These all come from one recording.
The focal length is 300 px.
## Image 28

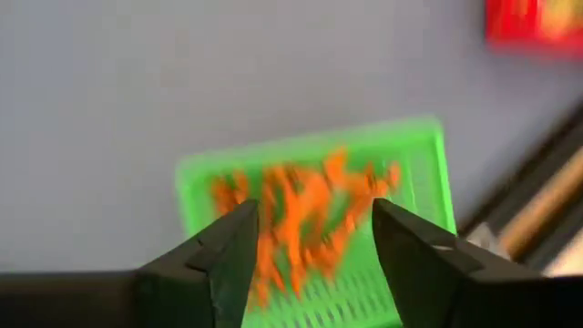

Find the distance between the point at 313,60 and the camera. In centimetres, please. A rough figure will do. Depth: 22 cm.
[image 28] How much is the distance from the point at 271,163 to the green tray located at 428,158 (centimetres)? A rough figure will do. Just about 10 cm.
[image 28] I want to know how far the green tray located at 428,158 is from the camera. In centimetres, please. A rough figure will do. Roughly 18 cm.
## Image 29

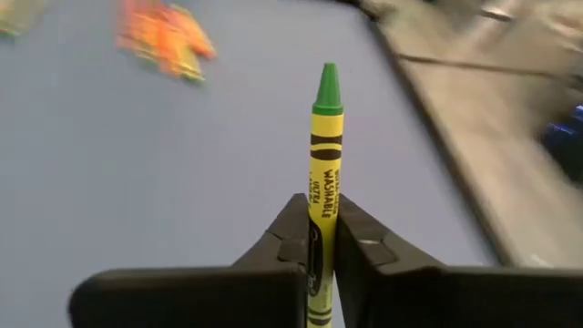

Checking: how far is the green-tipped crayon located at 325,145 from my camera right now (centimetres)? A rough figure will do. Maybe 8 cm.
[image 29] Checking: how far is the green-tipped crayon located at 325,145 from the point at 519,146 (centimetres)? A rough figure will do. 274 cm or so.
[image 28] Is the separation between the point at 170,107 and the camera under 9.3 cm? No.
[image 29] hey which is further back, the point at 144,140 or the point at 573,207 The farther one is the point at 573,207.
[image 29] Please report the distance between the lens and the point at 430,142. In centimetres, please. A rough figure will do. Depth: 47 cm.
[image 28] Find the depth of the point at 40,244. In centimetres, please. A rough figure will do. The point at 40,244 sits about 19 cm away.
